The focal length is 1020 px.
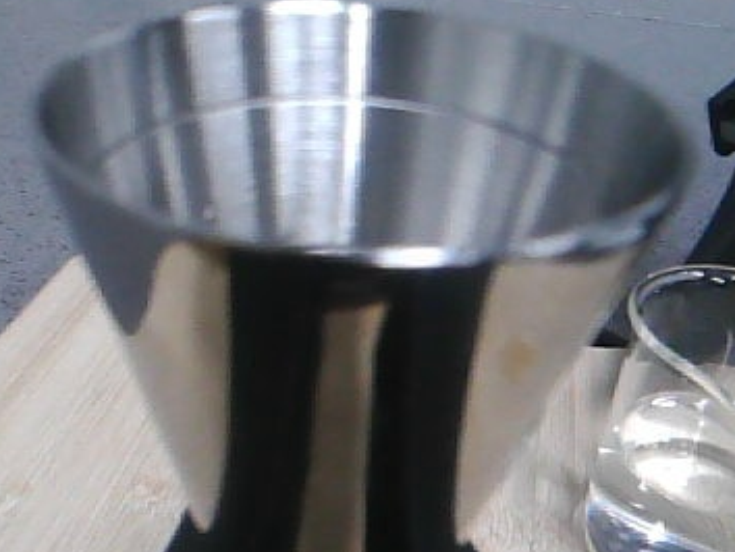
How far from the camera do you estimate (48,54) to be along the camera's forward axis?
20.93 inches

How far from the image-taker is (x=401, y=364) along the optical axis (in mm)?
64

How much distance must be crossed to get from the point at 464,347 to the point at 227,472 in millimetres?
22

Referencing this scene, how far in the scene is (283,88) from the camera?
99mm

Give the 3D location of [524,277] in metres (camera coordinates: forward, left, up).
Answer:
(0.062, -0.009, 0.000)

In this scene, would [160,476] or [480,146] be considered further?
[160,476]

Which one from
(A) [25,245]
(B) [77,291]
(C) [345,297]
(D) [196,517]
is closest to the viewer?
(C) [345,297]

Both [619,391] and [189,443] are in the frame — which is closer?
[189,443]

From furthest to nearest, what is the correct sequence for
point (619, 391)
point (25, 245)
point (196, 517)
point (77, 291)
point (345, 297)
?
1. point (25, 245)
2. point (77, 291)
3. point (619, 391)
4. point (196, 517)
5. point (345, 297)

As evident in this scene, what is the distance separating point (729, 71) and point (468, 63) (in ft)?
1.950

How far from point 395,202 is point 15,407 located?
183mm

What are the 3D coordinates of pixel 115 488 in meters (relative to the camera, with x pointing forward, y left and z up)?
(0.234, 0.058, -0.049)

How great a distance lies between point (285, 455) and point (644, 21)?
70.8 centimetres

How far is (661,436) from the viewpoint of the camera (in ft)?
0.720

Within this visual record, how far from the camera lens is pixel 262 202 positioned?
0.100 metres

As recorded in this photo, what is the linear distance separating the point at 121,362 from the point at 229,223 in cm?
18.8

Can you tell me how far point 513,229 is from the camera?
95mm

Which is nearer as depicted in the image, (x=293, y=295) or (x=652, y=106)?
(x=293, y=295)

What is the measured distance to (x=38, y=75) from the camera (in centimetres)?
50.4

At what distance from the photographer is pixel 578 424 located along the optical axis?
0.277m

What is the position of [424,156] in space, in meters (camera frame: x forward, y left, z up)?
(0.098, -0.005, 0.011)

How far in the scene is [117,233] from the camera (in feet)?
0.215

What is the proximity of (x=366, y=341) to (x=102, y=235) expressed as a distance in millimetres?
19
